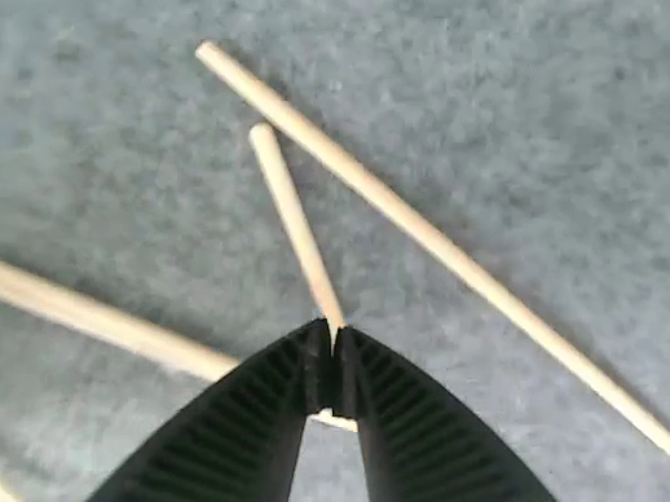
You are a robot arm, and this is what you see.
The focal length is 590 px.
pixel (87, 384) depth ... 8 in
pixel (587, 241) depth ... 7 in
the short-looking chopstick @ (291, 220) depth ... 7 in
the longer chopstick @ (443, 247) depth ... 7 in
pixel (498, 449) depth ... 4 in
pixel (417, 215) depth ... 7 in
